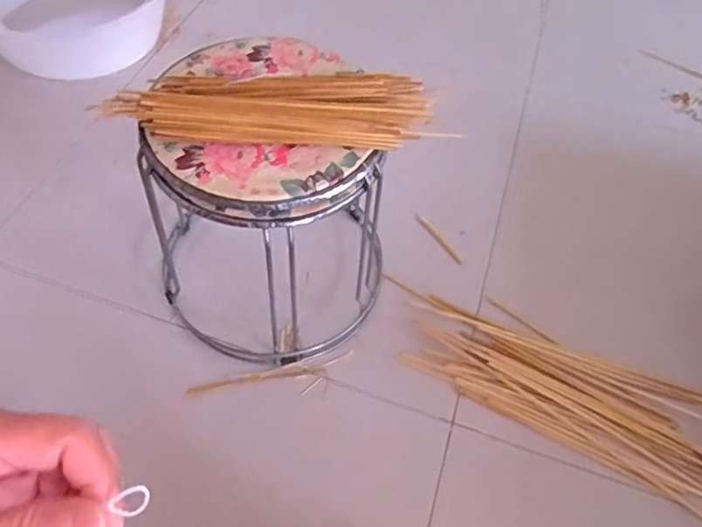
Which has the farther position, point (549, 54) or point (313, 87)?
point (549, 54)

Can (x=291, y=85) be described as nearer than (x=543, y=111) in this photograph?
Yes

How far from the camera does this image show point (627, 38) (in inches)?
54.42

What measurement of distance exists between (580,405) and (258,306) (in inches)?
19.99

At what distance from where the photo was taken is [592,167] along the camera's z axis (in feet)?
3.737

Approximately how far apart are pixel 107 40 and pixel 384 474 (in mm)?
991

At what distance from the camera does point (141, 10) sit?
108.5 centimetres

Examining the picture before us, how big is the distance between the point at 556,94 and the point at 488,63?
0.169 meters

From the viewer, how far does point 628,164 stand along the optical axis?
1.143 metres

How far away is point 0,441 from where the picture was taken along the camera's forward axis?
20.6 centimetres

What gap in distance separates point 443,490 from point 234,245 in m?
0.490

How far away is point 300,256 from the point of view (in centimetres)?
91.9

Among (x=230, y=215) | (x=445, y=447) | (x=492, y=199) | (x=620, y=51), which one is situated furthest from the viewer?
(x=620, y=51)

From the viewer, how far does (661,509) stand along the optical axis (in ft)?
2.465

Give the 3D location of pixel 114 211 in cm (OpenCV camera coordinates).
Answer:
(-45.0, -9.9, 104.0)

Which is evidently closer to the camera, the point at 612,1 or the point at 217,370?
the point at 217,370

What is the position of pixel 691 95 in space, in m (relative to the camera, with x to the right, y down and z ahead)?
(0.785, -0.388, 1.260)

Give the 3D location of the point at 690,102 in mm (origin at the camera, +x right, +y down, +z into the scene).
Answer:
(773, -367, 1245)

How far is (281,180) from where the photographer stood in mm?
579

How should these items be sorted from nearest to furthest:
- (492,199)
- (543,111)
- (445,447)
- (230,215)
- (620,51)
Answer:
(230,215), (445,447), (492,199), (543,111), (620,51)

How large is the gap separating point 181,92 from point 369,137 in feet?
0.695

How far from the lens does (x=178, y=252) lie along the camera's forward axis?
91.8cm

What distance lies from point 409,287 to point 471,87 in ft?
1.836
